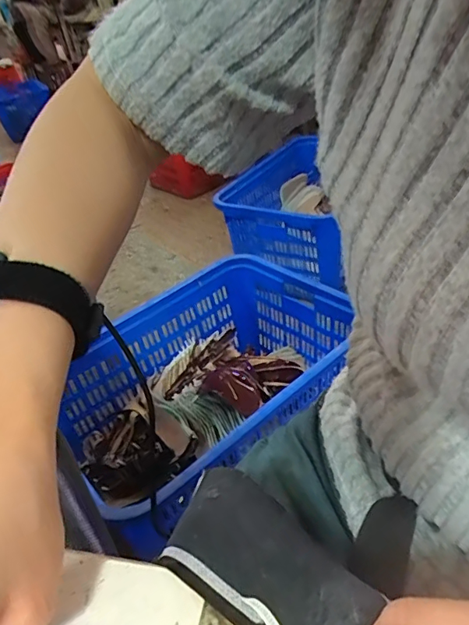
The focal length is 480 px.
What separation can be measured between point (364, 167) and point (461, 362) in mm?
87

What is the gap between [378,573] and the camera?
279mm

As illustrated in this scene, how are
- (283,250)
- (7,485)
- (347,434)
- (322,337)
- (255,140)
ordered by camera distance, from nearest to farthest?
(7,485) → (255,140) → (347,434) → (322,337) → (283,250)

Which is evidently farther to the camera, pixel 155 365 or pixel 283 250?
pixel 283 250

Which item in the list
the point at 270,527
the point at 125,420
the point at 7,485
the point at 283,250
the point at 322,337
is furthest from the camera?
the point at 283,250

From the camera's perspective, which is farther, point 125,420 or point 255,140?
point 125,420

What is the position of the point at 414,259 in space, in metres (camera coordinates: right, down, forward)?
(0.066, -0.020, 0.176)

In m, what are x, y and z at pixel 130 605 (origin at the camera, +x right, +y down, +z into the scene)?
(-0.043, 0.122, 0.199)

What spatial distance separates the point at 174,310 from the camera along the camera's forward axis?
44.93 inches

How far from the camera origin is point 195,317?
1.190 m

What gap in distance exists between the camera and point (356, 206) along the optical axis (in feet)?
0.657

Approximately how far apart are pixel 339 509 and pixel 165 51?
31.5 centimetres

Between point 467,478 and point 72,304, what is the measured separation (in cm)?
20.1

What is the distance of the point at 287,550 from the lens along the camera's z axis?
211 mm

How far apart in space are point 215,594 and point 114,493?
800mm

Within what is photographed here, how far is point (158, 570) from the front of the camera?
0.209 meters

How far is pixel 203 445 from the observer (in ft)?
2.922

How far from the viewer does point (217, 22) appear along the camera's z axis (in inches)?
8.61

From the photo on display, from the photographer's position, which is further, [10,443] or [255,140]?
[255,140]

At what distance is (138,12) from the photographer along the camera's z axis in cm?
24.3

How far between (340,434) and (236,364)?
627 millimetres

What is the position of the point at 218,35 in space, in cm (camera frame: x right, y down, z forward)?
(-0.7, -12.9, 22.2)

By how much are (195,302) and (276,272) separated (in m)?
0.216
